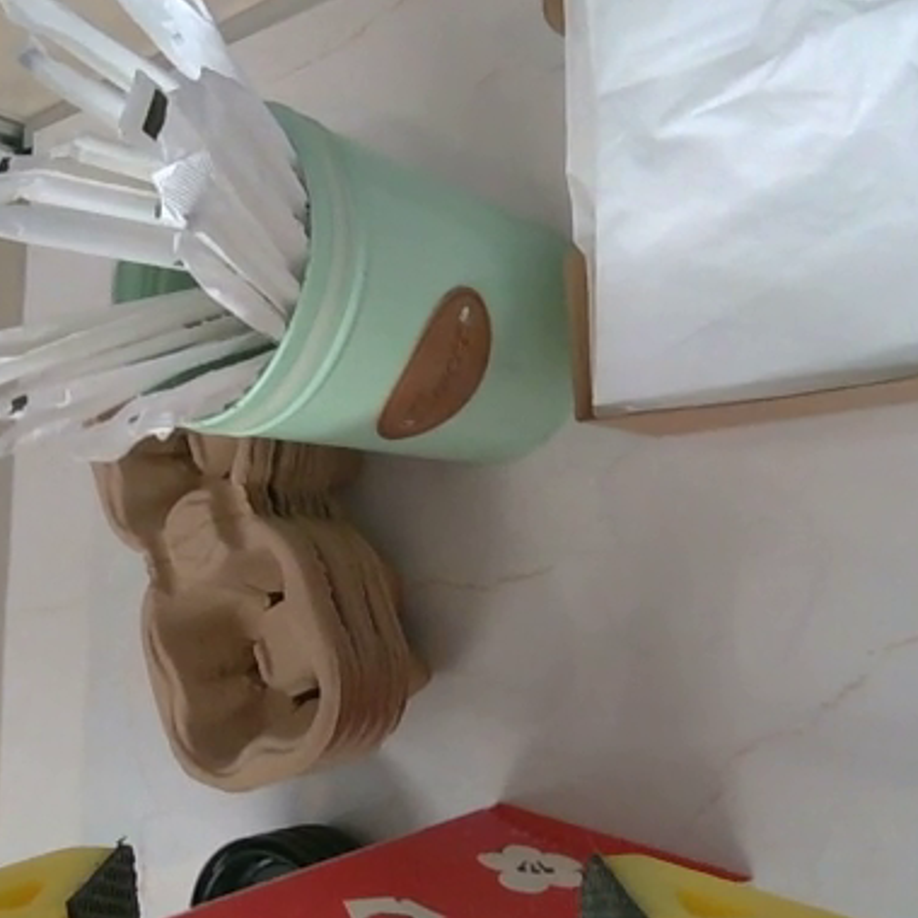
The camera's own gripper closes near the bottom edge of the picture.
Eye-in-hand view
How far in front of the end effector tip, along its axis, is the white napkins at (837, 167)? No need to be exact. Around 9 in.
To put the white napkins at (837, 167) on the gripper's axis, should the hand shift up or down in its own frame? Up.
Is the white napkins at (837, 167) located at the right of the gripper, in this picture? Yes.
